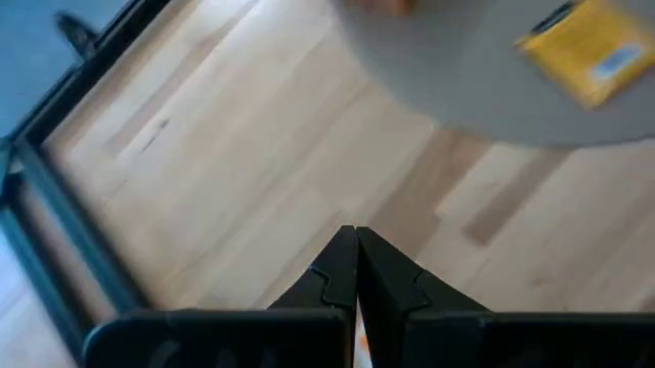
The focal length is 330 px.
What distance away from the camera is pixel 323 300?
0.200 ft

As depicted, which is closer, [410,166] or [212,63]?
[410,166]

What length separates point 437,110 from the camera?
0.27m

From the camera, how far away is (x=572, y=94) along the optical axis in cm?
24.4

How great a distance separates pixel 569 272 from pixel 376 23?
0.25 m

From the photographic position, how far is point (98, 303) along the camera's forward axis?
303mm

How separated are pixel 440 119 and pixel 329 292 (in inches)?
9.18

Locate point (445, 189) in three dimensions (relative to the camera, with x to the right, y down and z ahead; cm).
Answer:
(8.9, 0.2, 25.3)

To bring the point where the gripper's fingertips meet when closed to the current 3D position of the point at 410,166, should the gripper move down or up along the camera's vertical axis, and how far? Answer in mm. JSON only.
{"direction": "up", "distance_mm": 36}

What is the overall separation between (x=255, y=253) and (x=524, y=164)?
0.22 m

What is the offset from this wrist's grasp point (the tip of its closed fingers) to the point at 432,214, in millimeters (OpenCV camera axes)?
(68, 1, 142)

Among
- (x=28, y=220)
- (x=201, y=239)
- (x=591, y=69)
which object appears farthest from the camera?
(x=28, y=220)

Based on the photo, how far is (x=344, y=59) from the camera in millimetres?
299

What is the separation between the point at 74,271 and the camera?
0.32 m

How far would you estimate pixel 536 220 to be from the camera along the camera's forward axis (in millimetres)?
234

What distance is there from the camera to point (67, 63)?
368 mm

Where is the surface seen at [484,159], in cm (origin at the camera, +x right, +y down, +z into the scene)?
(11.7, -2.1, 25.1)

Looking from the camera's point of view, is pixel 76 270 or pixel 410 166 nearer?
pixel 410 166

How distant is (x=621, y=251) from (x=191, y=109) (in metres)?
0.37

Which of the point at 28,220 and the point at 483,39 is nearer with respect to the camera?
the point at 483,39

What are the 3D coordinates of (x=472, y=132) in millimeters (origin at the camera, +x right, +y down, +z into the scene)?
(111, -43, 257)

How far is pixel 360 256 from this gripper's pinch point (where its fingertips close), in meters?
0.02

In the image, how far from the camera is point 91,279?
1.019ft

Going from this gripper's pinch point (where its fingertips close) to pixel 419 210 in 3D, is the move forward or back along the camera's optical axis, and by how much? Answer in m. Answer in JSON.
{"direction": "forward", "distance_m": 0.145}

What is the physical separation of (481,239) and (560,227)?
53 millimetres

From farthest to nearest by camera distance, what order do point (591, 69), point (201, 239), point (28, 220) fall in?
point (28, 220), point (201, 239), point (591, 69)

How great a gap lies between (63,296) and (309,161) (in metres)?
0.26
